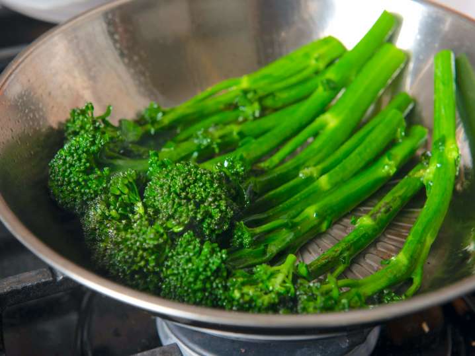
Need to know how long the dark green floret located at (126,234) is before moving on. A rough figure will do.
That's around 53 mm.
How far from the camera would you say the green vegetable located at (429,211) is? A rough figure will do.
Its depth is about 388 mm.
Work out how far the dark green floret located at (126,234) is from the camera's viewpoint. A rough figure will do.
Estimated at 348 mm.
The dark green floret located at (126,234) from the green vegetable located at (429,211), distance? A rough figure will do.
The distance is about 154 mm.
